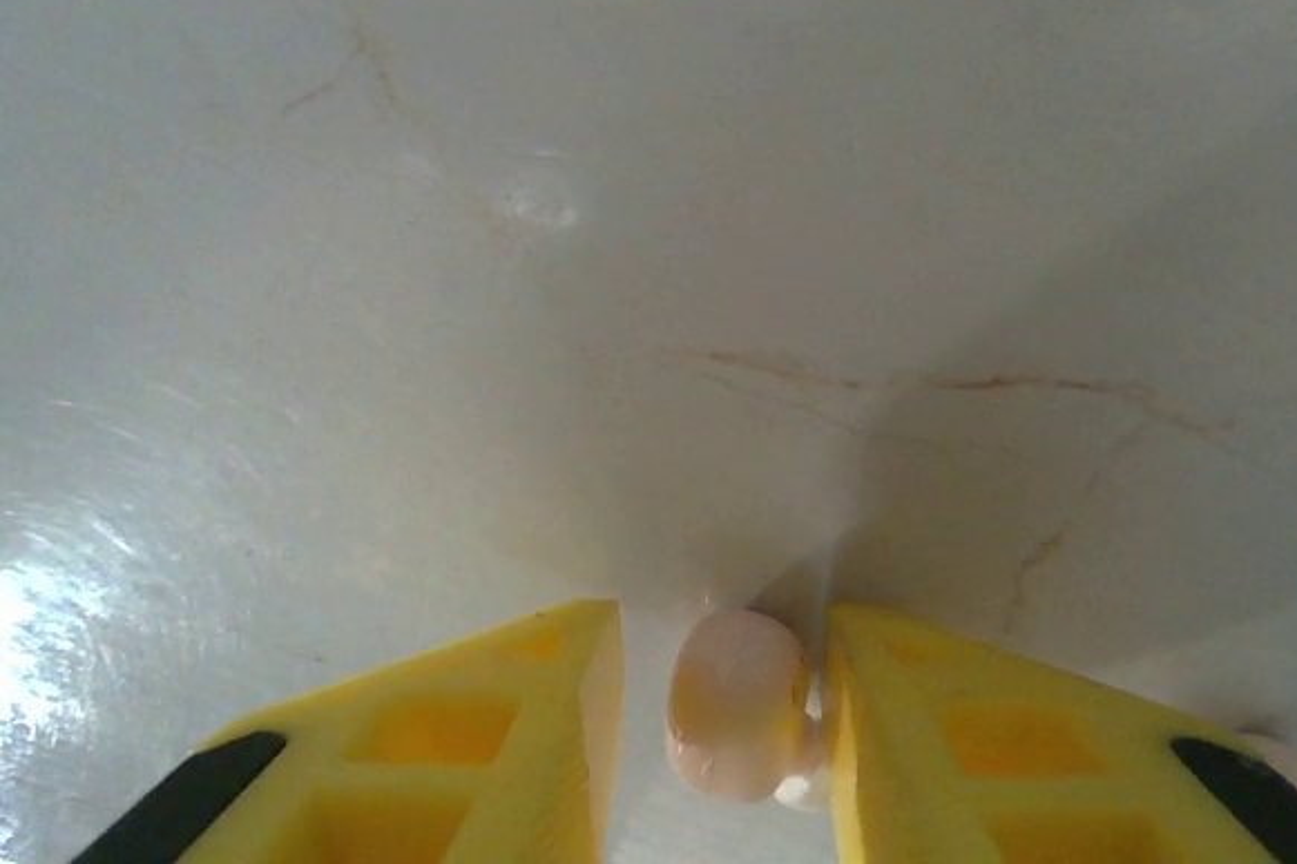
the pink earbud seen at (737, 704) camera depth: 8.7 cm
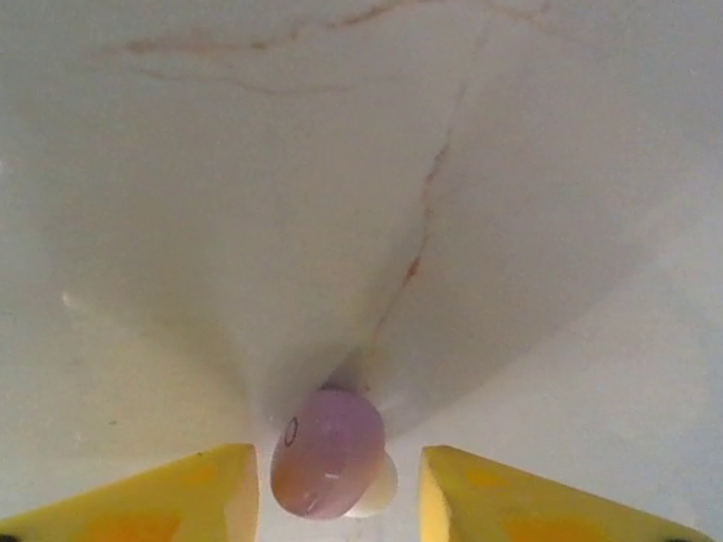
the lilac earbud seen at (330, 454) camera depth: 8.6 cm
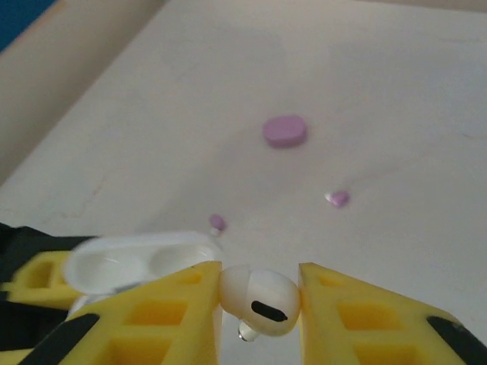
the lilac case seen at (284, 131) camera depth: 46.7 cm
